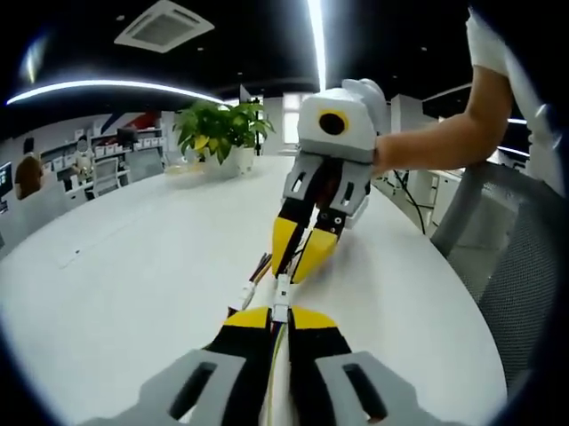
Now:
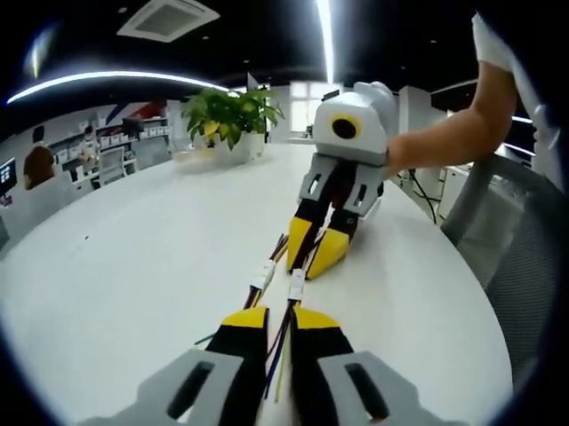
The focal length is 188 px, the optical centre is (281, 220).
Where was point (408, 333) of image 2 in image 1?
[389, 347]
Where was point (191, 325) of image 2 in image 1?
[175, 337]
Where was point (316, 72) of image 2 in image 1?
[308, 83]
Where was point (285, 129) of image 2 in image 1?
[278, 141]
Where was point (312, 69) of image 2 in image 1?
[305, 80]
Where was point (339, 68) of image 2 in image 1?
[331, 78]
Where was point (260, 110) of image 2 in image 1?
[250, 124]
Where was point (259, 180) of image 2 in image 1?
[247, 195]
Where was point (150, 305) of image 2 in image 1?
[138, 317]
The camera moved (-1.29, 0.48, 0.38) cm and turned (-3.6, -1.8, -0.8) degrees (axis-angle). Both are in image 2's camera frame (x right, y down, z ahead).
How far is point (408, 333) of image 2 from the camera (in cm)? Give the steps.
Match in image 1: (389, 347)
Lens distortion: too large to triangulate
Depth ~ 9.8 cm
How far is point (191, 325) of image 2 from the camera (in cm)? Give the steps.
Match in image 1: (175, 337)
Lens distortion: too large to triangulate
Depth ~ 11.1 cm
